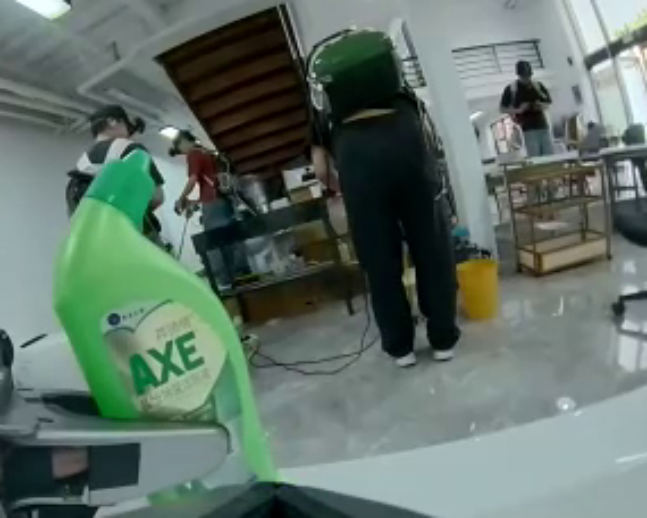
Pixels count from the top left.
At what distance from the camera does the bottle at <141, 323> appear? Answer: approx. 15 centimetres
In this photo, does point <266, 32> lie less than 200 centimetres from the point the shot was taken from? Reply YES or NO. Answer: NO
Which is closer: point <393, 94>, point <250, 307>? Answer: point <393, 94>
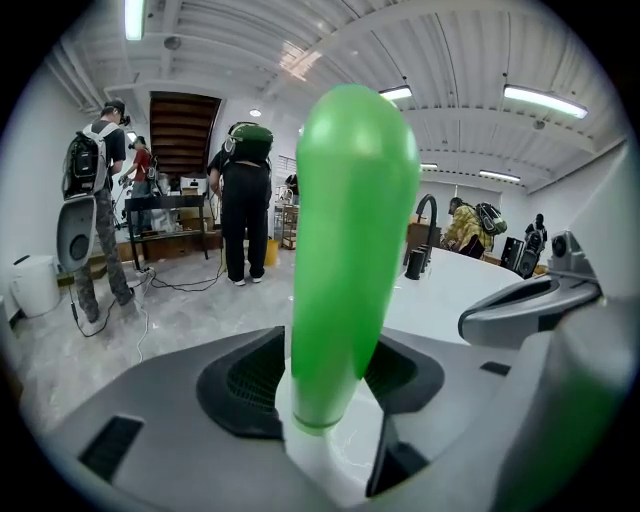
At what distance from the camera does point <419, 286> appear? Answer: approx. 39 centimetres
In this photo, does point <233, 330> lie less than 200 centimetres from the point the shot was taken from? Reply YES or NO. Answer: YES
Which is closer: point <268, 290>, point <188, 216>? Answer: point <268, 290>
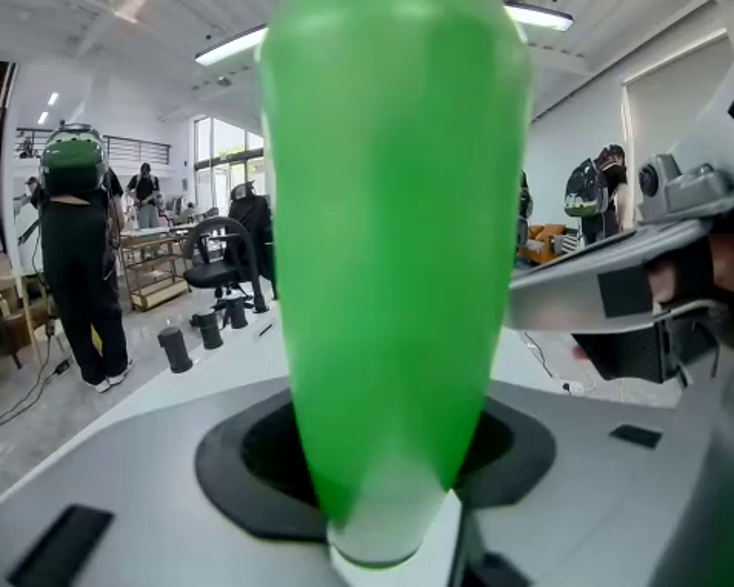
At what distance from the camera does point <242, 200> appear? Answer: approx. 172 centimetres
In this photo, does point <403, 407> lie less than 9.7 centimetres from the point the shot was taken from? Reply YES or NO. Answer: YES
Which is closer: point <560, 96>, point <271, 334>? Answer: point <271, 334>
